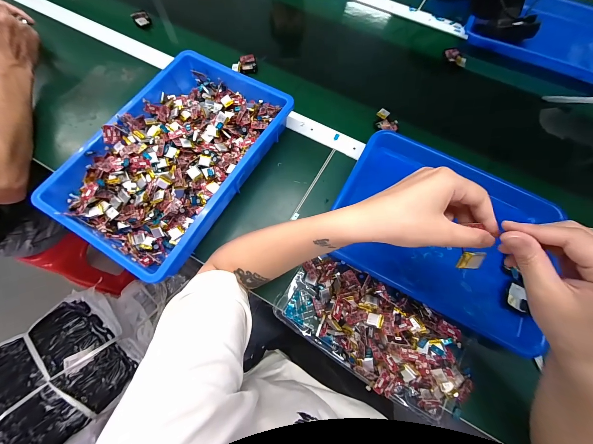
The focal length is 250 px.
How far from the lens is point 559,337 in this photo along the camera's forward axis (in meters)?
0.198

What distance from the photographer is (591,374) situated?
0.638 ft

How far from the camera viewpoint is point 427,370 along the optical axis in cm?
31.9

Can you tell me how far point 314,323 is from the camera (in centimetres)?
35.7

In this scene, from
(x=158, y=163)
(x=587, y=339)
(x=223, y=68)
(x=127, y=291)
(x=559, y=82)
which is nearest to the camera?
(x=587, y=339)

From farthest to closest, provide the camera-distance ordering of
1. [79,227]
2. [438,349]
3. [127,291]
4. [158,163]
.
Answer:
1. [127,291]
2. [158,163]
3. [79,227]
4. [438,349]

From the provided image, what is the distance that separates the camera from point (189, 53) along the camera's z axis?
46.1 cm

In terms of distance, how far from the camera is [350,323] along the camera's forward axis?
338mm

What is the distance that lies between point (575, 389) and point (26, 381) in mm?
981

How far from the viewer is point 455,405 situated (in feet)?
1.067

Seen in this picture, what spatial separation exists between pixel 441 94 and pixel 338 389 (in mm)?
790

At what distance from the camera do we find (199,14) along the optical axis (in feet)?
3.483

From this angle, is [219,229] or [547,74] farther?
[547,74]

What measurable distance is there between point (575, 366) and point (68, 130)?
2.535 ft

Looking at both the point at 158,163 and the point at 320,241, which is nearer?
the point at 320,241

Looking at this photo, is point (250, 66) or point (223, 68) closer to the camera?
point (223, 68)

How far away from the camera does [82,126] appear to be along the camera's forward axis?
0.480m

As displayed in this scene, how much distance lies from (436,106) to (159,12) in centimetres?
111.8

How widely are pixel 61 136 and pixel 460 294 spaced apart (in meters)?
0.749

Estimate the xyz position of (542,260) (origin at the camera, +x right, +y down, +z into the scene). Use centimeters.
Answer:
(19.4, 3.0, 19.7)

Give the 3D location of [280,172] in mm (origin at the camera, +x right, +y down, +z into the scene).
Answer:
(-29, -90, 453)

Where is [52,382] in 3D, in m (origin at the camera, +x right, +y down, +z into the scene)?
(-0.573, 0.379, 0.589)
